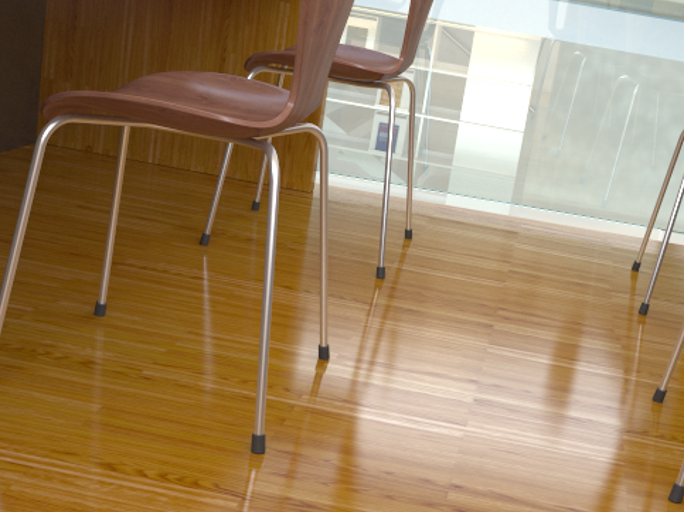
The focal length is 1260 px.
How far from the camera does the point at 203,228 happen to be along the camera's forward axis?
2673 mm

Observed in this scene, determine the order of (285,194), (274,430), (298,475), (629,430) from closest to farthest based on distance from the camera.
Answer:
(298,475)
(274,430)
(629,430)
(285,194)

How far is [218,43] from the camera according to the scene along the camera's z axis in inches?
125

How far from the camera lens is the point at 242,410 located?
5.51 ft

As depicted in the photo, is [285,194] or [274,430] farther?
[285,194]

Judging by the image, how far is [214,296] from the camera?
2191 mm

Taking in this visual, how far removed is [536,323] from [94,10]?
1.52 meters

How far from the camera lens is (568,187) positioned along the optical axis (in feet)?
10.8

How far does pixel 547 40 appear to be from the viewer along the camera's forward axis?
321 cm

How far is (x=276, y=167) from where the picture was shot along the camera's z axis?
60.2 inches

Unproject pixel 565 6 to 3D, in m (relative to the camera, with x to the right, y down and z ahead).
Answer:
(0.56, -0.63, 3.18)

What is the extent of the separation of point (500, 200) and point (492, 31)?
0.43 m

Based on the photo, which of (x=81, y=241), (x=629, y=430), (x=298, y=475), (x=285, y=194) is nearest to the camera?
(x=298, y=475)

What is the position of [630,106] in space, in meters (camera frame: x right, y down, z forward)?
(0.74, -0.38, 3.22)

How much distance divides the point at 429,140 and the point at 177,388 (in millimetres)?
1698

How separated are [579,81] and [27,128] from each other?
141 cm

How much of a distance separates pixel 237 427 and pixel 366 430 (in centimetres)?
18

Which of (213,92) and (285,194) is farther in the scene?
(285,194)

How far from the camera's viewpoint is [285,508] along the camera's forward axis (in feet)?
4.60

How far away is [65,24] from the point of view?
3.25 m

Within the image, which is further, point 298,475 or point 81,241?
point 81,241

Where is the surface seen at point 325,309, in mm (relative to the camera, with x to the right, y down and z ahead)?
(-25, 81, 1907)

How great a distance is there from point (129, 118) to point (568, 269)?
148cm
